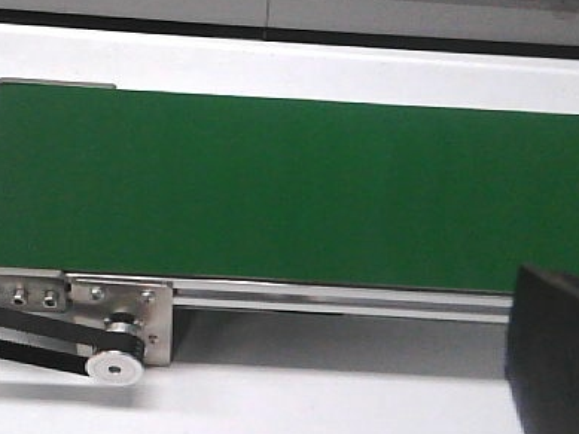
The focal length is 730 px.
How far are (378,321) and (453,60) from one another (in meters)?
0.300

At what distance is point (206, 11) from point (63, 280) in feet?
1.139

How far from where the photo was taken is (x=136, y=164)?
0.415 meters

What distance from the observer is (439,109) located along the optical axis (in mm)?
474

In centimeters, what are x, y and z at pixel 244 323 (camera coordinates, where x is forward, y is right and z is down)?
(43.1, -2.6, 6.1)

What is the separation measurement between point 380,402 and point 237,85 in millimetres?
293

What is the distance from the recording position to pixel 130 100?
454 mm

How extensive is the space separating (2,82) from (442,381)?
0.322 m

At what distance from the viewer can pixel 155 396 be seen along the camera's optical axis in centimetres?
39.3

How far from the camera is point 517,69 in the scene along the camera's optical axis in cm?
64.0

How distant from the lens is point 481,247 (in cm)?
39.4

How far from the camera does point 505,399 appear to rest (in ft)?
1.356

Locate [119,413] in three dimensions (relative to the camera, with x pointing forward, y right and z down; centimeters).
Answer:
(38.4, -8.7, 10.1)

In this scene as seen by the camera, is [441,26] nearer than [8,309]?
No

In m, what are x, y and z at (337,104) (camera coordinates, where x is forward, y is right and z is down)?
(0.469, 0.031, -0.073)

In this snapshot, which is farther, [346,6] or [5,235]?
[346,6]

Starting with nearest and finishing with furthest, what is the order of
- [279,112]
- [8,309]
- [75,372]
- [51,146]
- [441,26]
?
[8,309] < [75,372] < [51,146] < [279,112] < [441,26]

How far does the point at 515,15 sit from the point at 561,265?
0.311m

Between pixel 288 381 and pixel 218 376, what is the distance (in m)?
0.038

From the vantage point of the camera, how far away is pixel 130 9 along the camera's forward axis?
0.627 meters

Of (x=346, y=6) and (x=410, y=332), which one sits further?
(x=346, y=6)

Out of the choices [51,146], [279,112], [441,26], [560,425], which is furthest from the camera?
[441,26]

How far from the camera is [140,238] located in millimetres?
376
